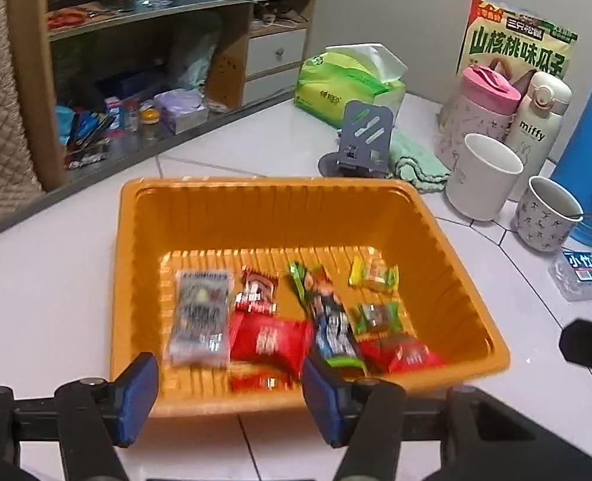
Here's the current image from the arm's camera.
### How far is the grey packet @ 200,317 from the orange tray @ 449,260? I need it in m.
0.210 m

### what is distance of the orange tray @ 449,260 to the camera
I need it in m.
0.360 m

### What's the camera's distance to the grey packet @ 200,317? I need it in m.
0.318 m

